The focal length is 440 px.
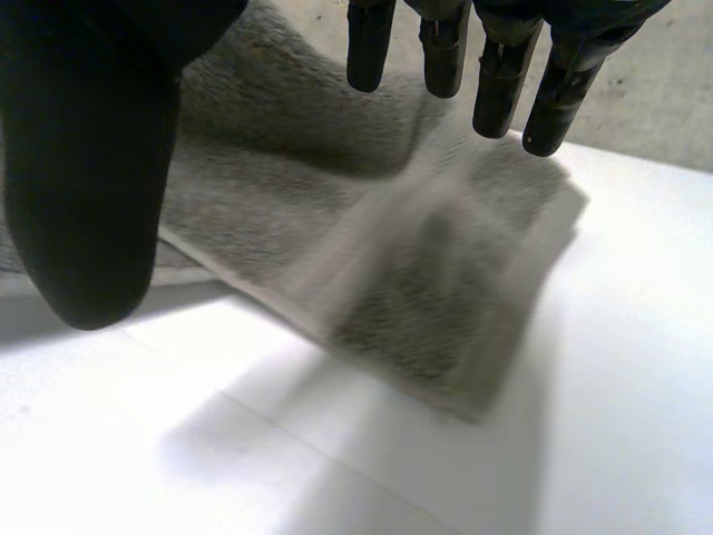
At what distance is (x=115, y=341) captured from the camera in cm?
17.0

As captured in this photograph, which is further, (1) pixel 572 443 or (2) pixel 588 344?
(2) pixel 588 344

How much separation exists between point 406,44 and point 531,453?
0.586m

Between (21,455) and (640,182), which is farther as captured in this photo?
(640,182)

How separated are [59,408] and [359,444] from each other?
0.331 ft

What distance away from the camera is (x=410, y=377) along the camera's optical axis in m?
0.172

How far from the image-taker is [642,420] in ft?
0.539

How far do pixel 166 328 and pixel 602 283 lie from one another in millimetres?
225

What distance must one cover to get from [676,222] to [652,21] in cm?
26.3

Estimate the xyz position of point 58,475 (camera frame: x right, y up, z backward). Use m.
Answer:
(-0.087, -0.063, -0.129)

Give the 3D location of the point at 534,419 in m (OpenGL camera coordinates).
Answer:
(0.067, -0.057, -0.160)

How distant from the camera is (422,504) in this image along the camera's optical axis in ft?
0.430

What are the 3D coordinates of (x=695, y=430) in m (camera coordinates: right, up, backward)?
(0.129, -0.063, -0.163)

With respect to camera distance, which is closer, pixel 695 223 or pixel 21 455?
pixel 21 455

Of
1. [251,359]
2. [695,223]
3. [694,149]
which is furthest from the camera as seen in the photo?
[694,149]

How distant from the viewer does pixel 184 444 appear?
140 mm

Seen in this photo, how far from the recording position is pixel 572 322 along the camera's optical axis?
20.9 centimetres

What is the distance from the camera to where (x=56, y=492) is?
0.410 feet

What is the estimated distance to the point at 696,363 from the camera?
19.6 cm

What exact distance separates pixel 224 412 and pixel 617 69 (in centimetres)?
56.1

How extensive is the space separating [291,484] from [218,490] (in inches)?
0.83

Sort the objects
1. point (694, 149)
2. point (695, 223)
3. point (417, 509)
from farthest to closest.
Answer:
point (694, 149), point (695, 223), point (417, 509)

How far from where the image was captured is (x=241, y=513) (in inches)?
4.87
